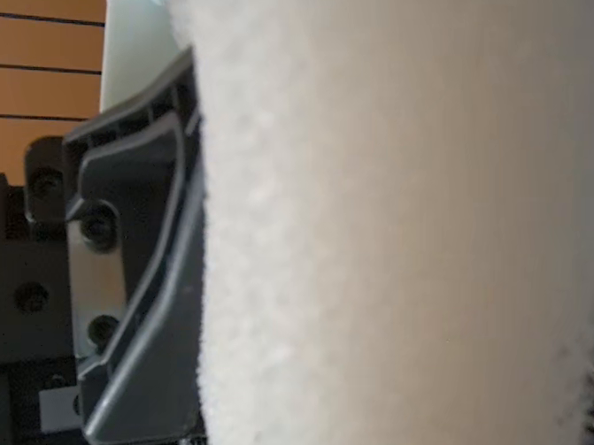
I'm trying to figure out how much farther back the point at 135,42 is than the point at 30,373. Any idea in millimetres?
32 mm

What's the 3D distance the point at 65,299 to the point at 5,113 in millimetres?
425 mm

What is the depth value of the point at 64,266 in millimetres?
145 mm

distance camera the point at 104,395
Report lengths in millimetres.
120 mm

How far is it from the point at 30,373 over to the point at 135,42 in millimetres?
85 mm

